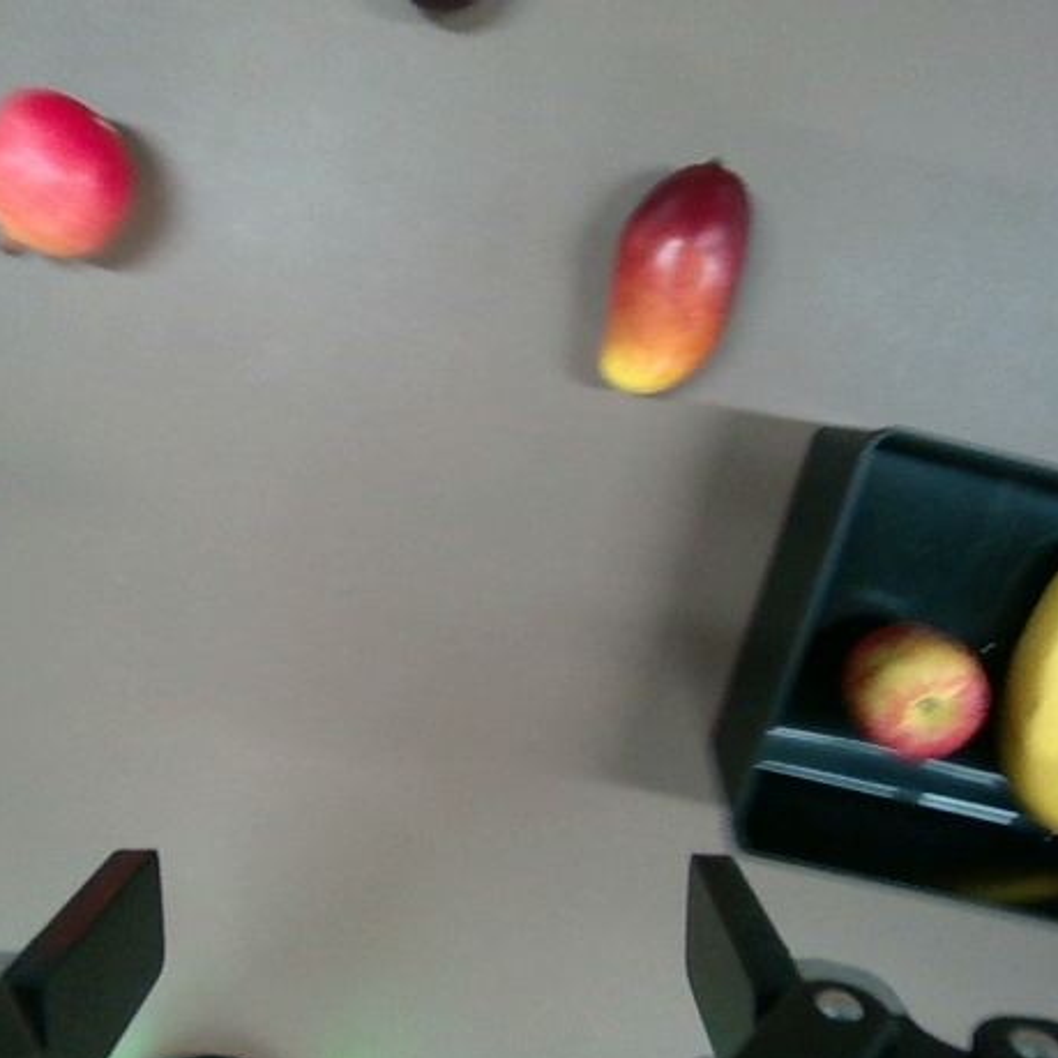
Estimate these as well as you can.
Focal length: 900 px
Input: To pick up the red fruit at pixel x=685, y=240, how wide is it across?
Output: 6.3 centimetres
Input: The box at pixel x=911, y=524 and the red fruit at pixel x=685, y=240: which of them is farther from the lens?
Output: the box
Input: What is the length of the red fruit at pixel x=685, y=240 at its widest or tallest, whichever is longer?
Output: 11.6 centimetres
